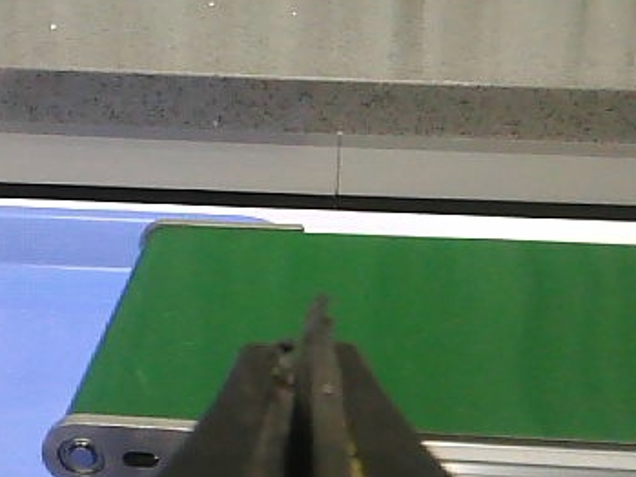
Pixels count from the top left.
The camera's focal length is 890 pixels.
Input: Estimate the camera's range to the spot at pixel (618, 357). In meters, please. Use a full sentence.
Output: The distance from the camera to the spot at pixel (618, 357) is 0.353 m.
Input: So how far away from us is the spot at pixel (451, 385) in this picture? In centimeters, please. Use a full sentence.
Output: The spot at pixel (451, 385) has a depth from the camera of 33.2 cm.
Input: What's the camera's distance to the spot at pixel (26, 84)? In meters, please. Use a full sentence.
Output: The spot at pixel (26, 84) is at a depth of 0.590 m.
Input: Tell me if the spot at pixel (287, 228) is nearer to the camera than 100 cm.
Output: yes
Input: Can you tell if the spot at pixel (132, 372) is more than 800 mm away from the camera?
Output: no
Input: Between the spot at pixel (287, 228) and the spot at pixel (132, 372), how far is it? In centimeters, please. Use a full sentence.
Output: Between the spot at pixel (132, 372) and the spot at pixel (287, 228), the distance is 13.4 cm.
